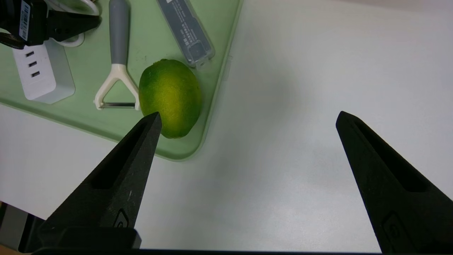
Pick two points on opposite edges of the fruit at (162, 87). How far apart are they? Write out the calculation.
Actual span ≈ 7.4 cm
Opposite edges: (145, 69), (195, 122)
Span in the image = √((195 − 145)² + (122 − 69)²) = 73 px
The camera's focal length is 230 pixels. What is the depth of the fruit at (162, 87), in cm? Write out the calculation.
Depth = focal length × actual span ÷ span in the image = 230 × 7.4 ÷ 73 = 23.3 cm
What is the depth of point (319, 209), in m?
0.253
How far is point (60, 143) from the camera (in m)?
0.322
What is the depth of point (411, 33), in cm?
24.1
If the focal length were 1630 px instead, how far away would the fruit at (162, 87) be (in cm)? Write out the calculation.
Depth = focal length × actual span ÷ span in the image = 1630 × 7.4 ÷ 73 = 165.2 cm
